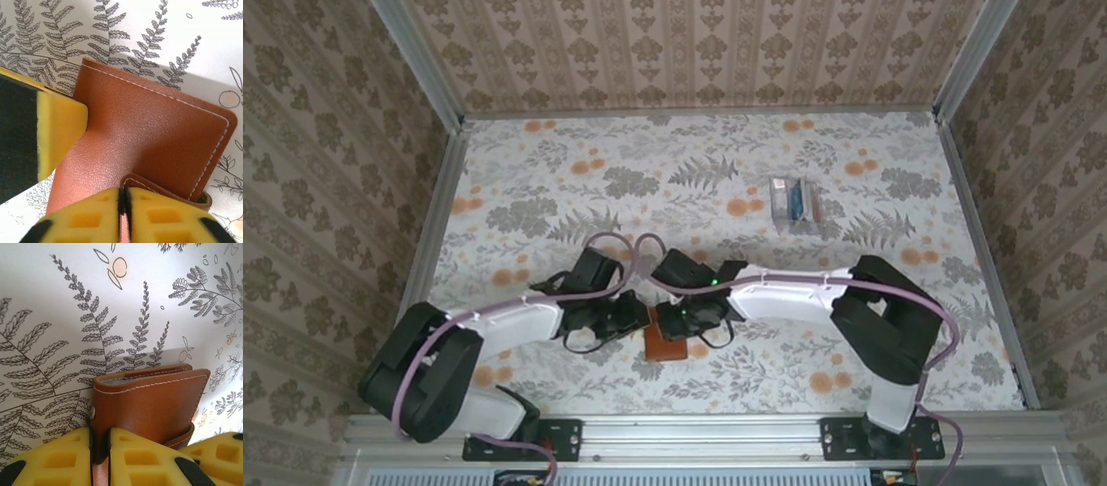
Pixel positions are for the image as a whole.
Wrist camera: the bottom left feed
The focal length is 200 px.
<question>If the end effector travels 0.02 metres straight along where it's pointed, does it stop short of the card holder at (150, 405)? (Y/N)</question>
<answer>N.</answer>
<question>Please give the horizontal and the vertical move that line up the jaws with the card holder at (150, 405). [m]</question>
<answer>Right by 0.024 metres; up by 0.013 metres.</answer>
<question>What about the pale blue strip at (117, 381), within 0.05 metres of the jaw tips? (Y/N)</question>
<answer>Y.</answer>
